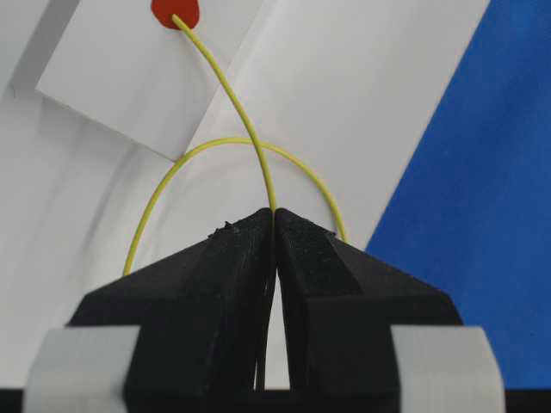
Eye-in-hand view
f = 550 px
What's the camera-distance offset of point (x=162, y=178) beyond point (x=375, y=304)?
~0.126 meters
Range to point (x=83, y=226)?
~0.207 meters
Which is further into the scene, point (x=377, y=57) or point (x=186, y=320)?
Point (x=377, y=57)
